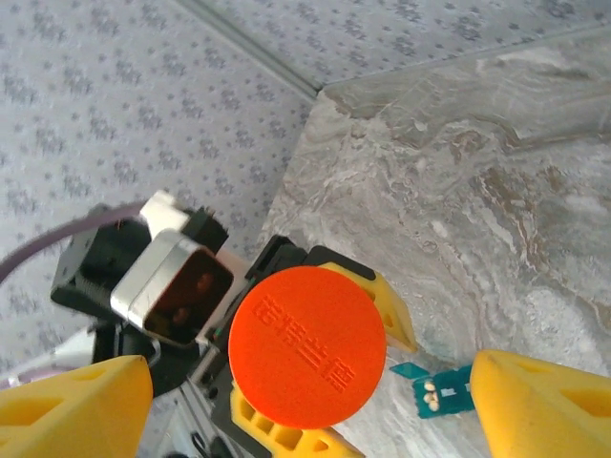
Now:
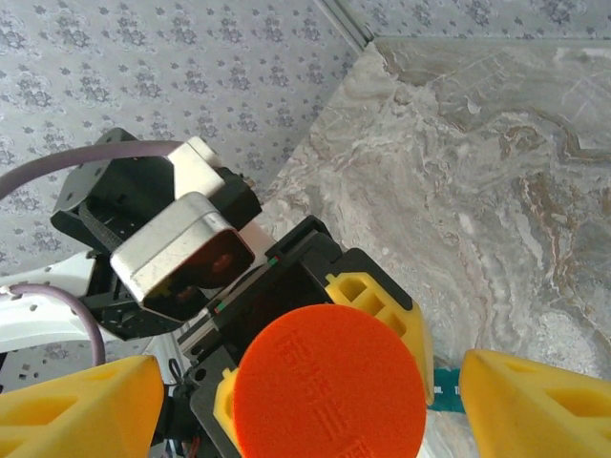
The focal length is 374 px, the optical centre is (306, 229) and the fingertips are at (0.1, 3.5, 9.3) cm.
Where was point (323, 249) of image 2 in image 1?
[290, 256]
